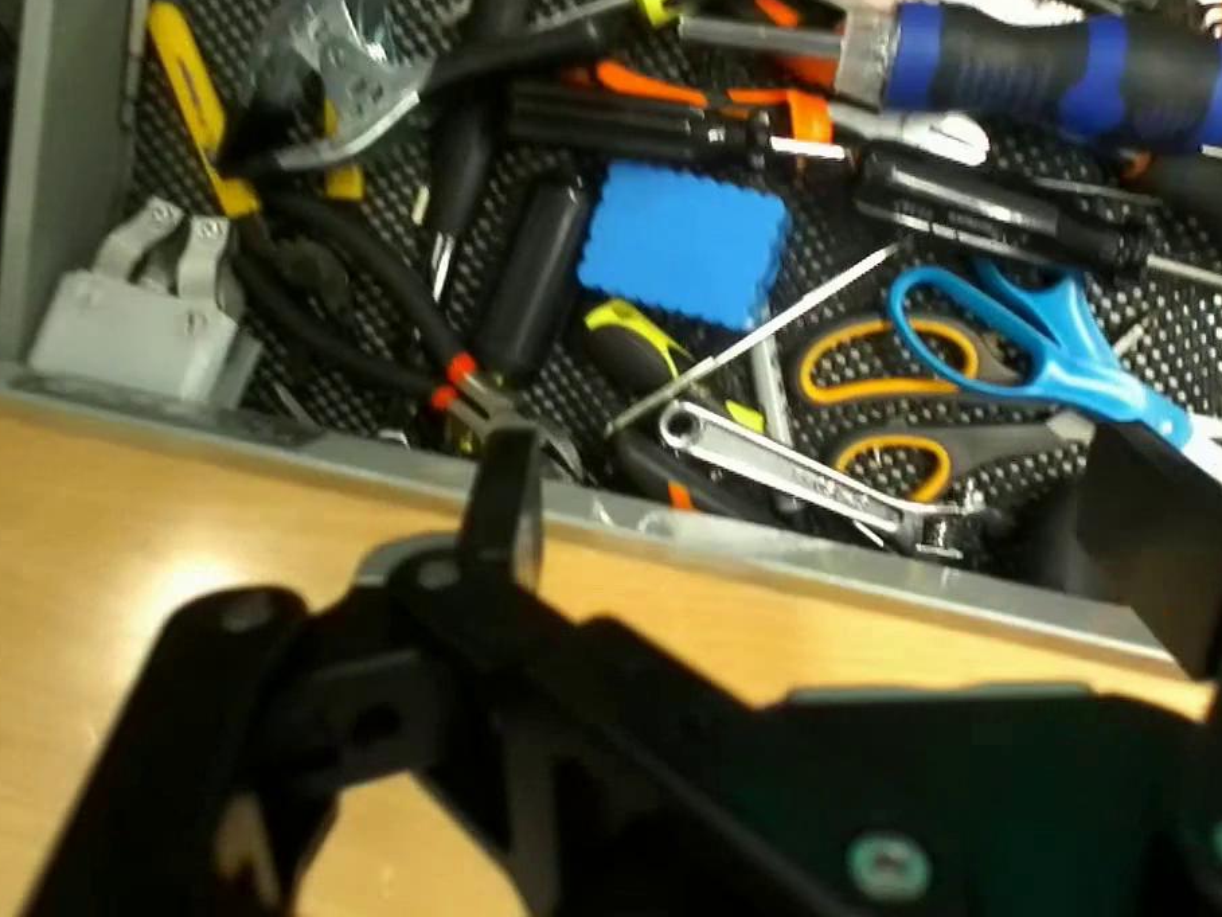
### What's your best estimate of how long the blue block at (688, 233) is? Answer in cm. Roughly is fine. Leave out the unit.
7

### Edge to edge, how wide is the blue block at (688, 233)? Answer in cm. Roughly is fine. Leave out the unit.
5

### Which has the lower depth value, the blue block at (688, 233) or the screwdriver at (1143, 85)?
screwdriver

